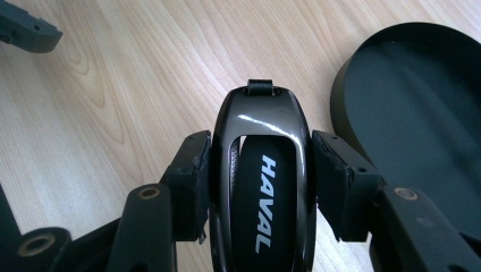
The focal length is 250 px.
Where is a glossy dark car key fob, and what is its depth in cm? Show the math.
Position in the image: (262, 206)
Endpoints: (210, 175), (307, 175)
Span in the image = 307 - 210 = 97 px
True span ≈ 3.5 cm
Distance from the camera = focal length · true span / span in the image = 250 · 3.5 / 97 = 9.0 cm
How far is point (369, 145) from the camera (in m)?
0.225
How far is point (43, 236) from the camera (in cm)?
5.3
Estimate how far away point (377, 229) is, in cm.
6.6
